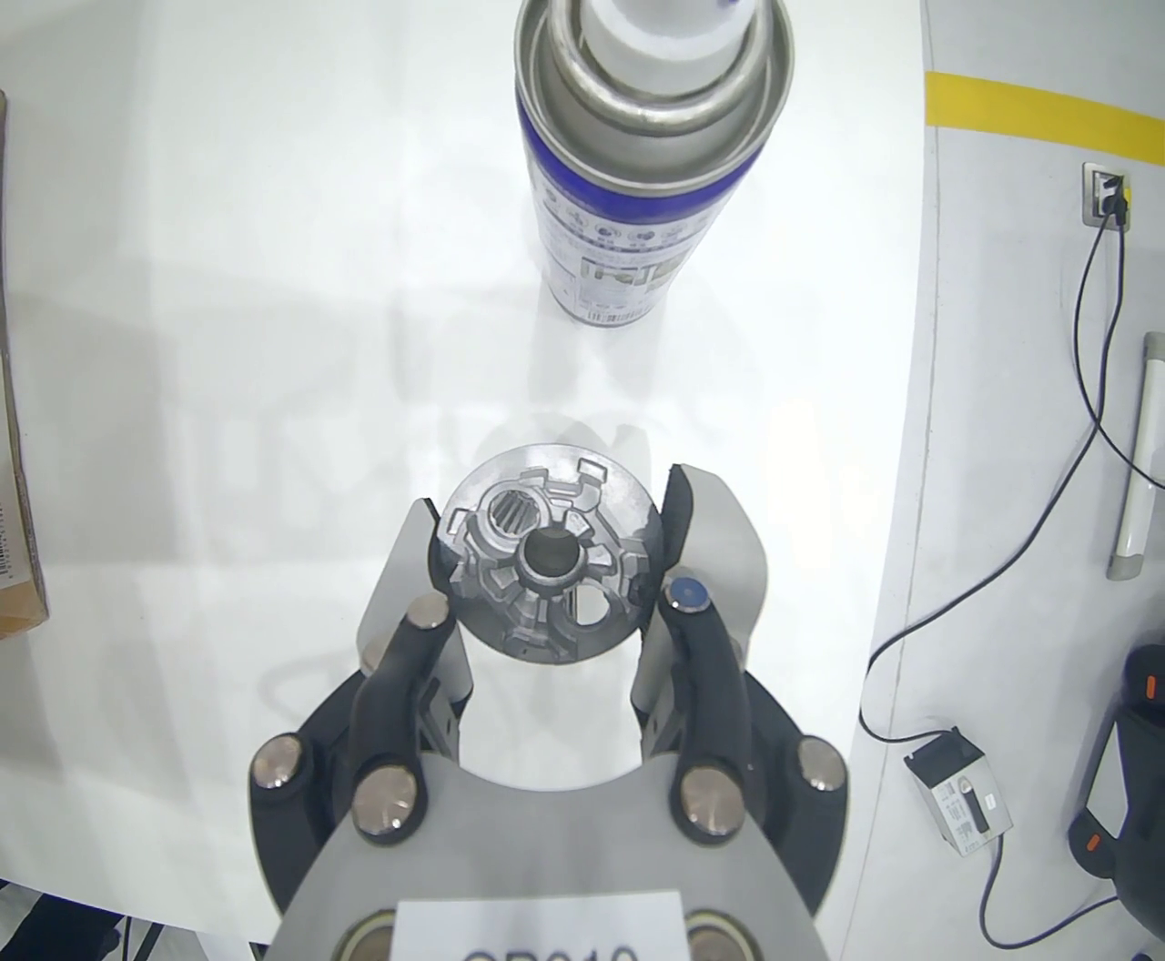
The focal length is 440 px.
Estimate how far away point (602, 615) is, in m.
0.104
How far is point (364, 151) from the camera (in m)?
0.150
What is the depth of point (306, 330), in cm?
16.0
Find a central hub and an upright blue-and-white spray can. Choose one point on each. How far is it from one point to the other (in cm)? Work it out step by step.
Central hub: at (546, 569), depth: about 10.1 cm
Upright blue-and-white spray can: at (637, 182), depth: about 6.8 cm
Gap in the image plane: about 7.0 cm
Depth gap = 10.1 - 6.8 = 3.3 cm
Distance = sqrt(gap in the image plane^2 + depth gap^2) = sqrt(7.0^2 + 3.3^2) = 7.7 cm
